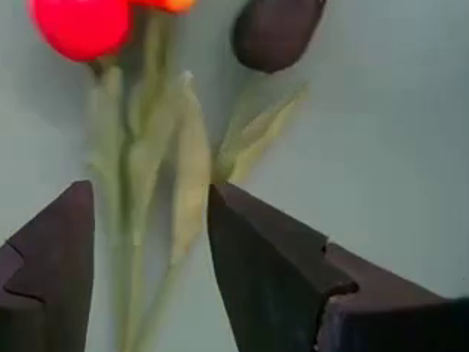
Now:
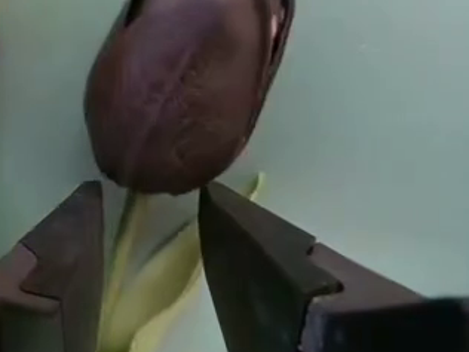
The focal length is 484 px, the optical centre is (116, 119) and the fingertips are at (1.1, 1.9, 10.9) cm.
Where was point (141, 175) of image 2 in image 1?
[255, 63]
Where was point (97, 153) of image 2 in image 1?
[235, 52]
